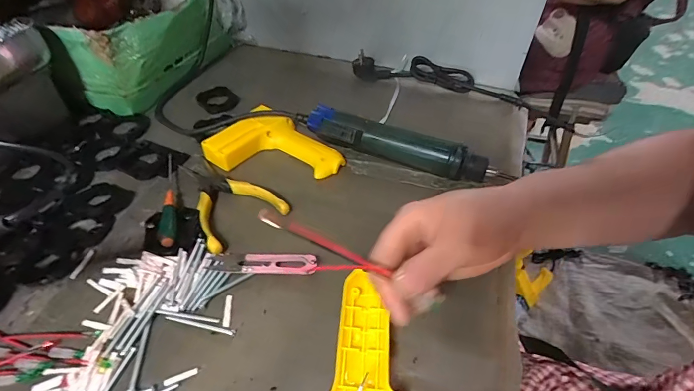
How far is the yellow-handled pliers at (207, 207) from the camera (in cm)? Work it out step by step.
Opposite edges: (195, 208), (291, 208)
Physical span across the view ≈ 10.7 cm
Span in the image = 291 - 195 = 96 px
Focal length ≈ 380 px
Depth = focal length × physical span / span in the image = 380 × 10.7 / 96 = 42.4 cm
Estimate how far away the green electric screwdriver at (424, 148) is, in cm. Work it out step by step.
Opposite edges: (306, 119), (515, 178)
Physical span across the view ≈ 26.2 cm
Span in the image = √((515 - 306)² + (178 - 119)²) = 217 px
Depth = focal length × physical span / span in the image = 380 × 26.2 / 217 = 45.9 cm
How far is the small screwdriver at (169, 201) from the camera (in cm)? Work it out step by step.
Opposite edges: (171, 157), (159, 242)
Physical span across the view ≈ 9.4 cm
Span in the image = √((171 - 159)² + (242 - 157)²) = 86 px
Depth = focal length × physical span / span in the image = 380 × 9.4 / 86 = 41.5 cm
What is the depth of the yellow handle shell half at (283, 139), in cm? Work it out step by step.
Opposite edges: (201, 146), (345, 159)
Physical span across the view ≈ 17.8 cm
Span in the image = √((345 - 201)² + (159 - 146)²) = 145 px
Depth = focal length × physical span / span in the image = 380 × 17.8 / 145 = 46.6 cm
